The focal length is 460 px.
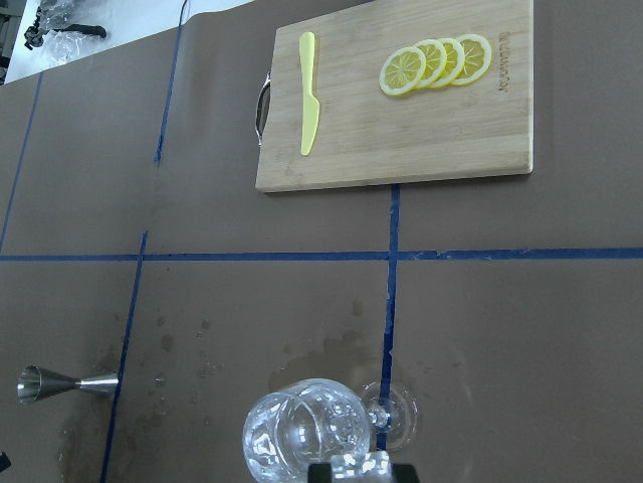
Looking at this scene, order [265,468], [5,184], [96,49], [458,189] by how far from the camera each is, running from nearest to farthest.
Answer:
[265,468]
[458,189]
[5,184]
[96,49]

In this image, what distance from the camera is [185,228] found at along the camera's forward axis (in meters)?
0.672

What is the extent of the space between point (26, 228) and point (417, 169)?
756mm

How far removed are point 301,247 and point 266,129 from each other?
0.171m

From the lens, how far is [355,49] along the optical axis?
58.1 cm

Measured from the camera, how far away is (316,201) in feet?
1.888

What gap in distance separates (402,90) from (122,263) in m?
0.490

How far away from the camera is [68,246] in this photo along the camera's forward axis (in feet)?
2.611

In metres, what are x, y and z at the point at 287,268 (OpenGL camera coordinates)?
(-0.043, -0.035, -0.572)

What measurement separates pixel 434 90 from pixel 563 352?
299mm

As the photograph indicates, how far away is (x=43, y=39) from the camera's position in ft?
3.867

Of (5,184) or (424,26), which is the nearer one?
(424,26)

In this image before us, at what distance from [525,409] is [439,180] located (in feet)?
0.788

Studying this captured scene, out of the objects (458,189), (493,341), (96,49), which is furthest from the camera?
(96,49)

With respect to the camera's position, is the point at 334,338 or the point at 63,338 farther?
the point at 63,338

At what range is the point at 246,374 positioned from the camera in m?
0.563

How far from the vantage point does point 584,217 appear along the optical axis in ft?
1.410

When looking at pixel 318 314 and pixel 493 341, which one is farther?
pixel 318 314

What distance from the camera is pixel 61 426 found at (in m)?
0.698

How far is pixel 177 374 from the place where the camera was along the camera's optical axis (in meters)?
0.614

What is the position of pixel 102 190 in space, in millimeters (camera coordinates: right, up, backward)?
(-372, 83, -786)

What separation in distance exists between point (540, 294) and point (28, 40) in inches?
52.91

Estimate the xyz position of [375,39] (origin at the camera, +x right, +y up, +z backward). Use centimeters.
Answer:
(6.4, 24.6, -57.0)
